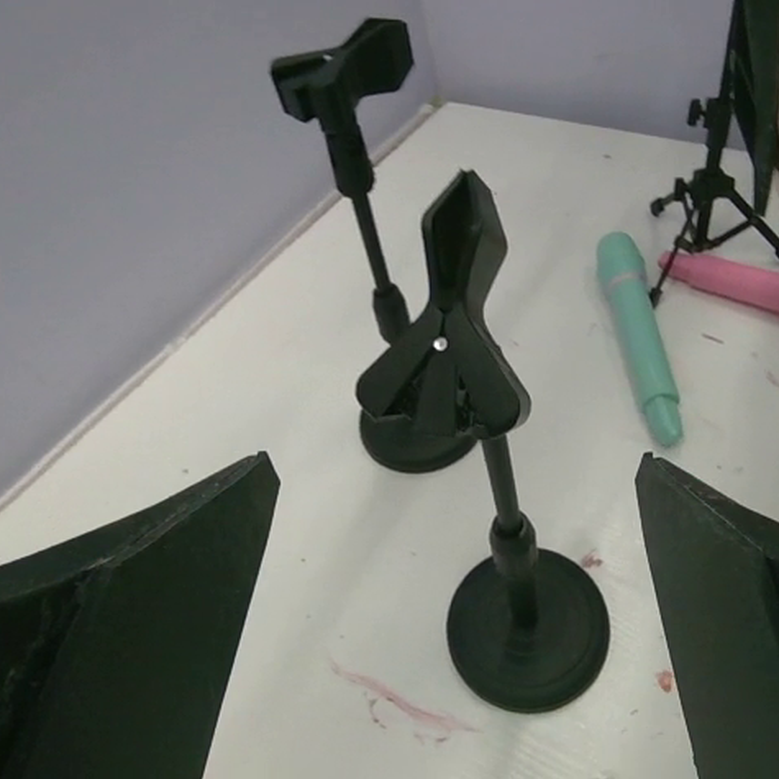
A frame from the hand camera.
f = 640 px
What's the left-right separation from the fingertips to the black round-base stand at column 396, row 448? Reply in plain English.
6.4cm left, more or less.

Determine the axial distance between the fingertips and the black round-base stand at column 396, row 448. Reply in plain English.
22.6cm forward.

